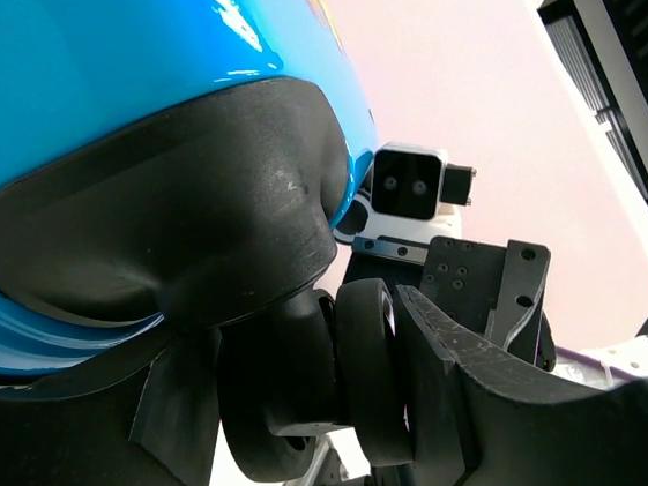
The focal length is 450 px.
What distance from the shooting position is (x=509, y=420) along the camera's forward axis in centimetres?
5.3

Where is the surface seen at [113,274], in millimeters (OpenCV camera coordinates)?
(-42, 6, 91)

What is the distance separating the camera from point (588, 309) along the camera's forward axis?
0.733 m

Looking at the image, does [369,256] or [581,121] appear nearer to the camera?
[369,256]

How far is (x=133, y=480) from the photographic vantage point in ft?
0.244

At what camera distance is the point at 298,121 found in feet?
0.301

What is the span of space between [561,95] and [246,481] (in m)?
0.703

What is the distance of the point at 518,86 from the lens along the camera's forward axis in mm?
725

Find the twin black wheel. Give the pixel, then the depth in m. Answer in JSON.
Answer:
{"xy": [364, 364], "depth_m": 0.110}

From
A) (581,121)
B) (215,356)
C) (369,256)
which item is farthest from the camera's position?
(581,121)

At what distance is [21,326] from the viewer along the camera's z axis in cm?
9.6

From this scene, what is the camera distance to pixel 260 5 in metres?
0.085

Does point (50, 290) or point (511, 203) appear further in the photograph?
point (511, 203)

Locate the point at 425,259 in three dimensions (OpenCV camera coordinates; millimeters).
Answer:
(57, 9, 260)

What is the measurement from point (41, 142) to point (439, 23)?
0.783 metres

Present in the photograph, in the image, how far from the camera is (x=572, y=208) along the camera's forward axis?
0.727 m

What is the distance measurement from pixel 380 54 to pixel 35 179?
76.4 cm

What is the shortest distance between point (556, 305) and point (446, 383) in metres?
0.750
